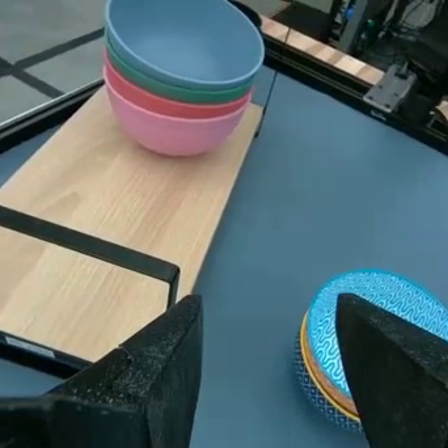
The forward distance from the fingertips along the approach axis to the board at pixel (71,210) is 27.5 centimetres.
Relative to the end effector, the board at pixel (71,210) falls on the left.
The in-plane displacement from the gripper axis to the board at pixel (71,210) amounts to 15.7 centimetres to the left and 5.1 centimetres down.
